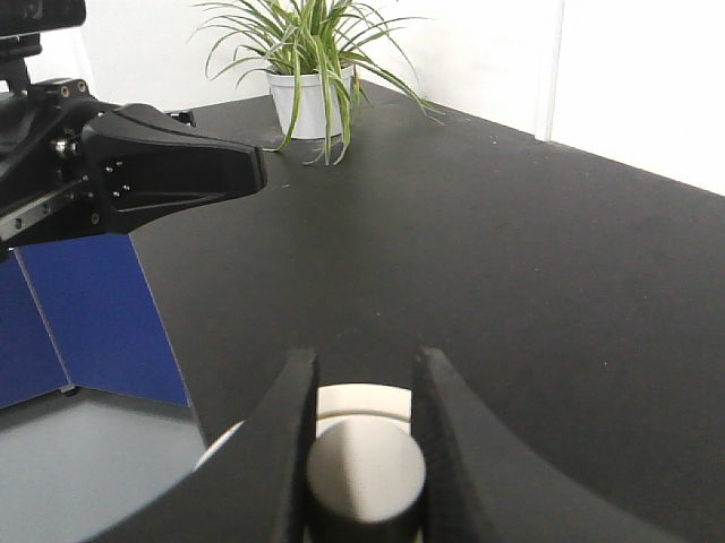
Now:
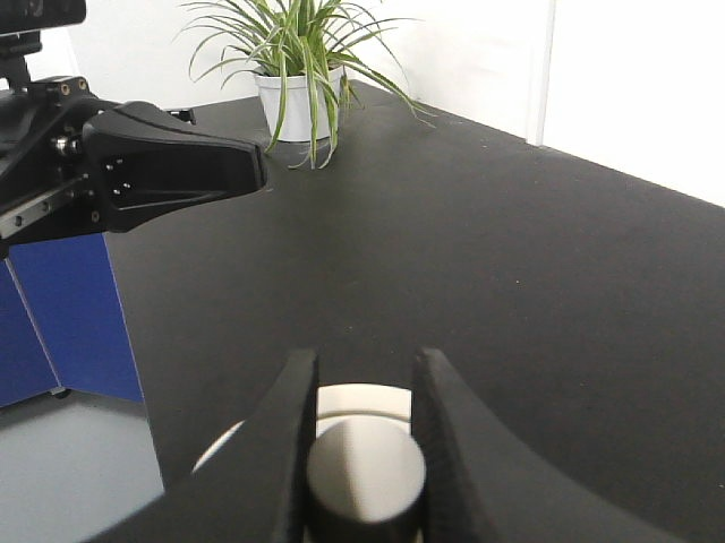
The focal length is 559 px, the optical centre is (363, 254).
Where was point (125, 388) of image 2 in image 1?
[135, 385]
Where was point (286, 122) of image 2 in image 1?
[298, 120]
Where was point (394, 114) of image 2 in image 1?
[403, 113]
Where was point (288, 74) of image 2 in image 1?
[301, 72]
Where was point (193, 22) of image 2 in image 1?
[208, 22]
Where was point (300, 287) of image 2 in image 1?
[323, 277]
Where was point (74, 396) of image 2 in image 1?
[83, 394]
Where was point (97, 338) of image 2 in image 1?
[109, 336]
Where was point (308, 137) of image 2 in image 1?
[322, 134]
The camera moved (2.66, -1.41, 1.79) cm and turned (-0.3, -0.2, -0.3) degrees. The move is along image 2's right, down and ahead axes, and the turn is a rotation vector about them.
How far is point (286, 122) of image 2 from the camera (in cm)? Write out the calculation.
Match in image 1: (298, 120)
Lens distortion: small
Without the rotation = (298, 120) rotated by (0.3, 0.2, 0.3) degrees = (301, 117)
Disparity in x = 301 − 286 = 15 px
Pixels from centre = 301 − 363 = -62 px
Depth = (focal length × move right − pixels from centre × move ahead) / disparity = (559 × 2.66 − (-62) × 1.79) / 15 = (1486.94 − (-110.98)) / 15 = 1597.92 / 15 = 106.5 cm
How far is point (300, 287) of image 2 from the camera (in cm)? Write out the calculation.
Match in image 1: (323, 277)
Lens distortion: small
Without the rotation = (323, 277) rotated by (0.3, 0.2, 0.3) degrees = (325, 274)
Disparity in x = 325 − 300 = 25 px
Pixels from centre = 325 − 363 = -38 px
Depth = (focal length × move right − pixels from centre × move ahead) / disparity = (559 × 2.66 − (-38) × 1.79) / 25 = (1486.94 − (-68.02)) / 25 = 1554.96 / 25 = 62.2 cm
